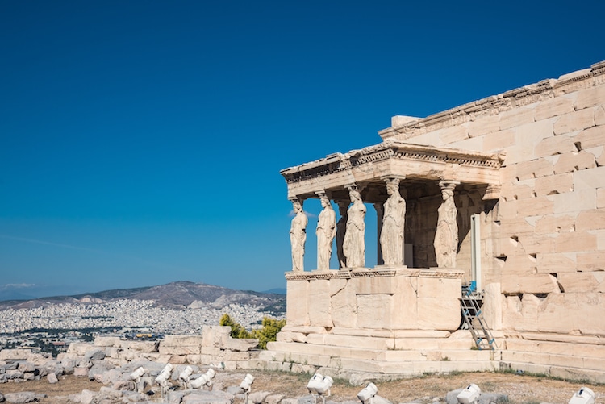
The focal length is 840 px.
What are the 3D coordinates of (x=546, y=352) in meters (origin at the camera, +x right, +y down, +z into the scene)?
(4.67, 2.89, 16.11)

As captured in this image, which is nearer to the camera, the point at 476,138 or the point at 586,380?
the point at 586,380

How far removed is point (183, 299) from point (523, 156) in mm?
52807

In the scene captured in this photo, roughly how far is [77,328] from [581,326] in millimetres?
42418

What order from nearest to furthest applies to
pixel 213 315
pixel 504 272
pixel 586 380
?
pixel 586 380 < pixel 504 272 < pixel 213 315

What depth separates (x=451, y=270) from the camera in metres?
17.4

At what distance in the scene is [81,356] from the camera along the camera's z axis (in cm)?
2338

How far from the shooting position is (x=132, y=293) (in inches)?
2827

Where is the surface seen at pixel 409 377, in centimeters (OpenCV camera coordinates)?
(201, 330, 1579)

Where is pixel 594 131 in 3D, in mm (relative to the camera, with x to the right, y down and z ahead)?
(5452, -1324, 15680)

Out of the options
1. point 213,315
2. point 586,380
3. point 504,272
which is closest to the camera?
point 586,380

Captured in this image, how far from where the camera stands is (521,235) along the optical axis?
17.1 metres

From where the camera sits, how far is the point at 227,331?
21594 millimetres

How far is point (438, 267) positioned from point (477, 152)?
2.54 metres

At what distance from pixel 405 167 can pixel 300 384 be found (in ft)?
15.9

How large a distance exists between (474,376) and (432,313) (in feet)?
5.70

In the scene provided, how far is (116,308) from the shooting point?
226 feet

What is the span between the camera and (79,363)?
69.3 feet

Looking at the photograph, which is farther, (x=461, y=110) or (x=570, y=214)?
(x=461, y=110)

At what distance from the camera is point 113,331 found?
44.4m

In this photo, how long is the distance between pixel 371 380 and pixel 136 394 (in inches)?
175

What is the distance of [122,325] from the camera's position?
5350 cm
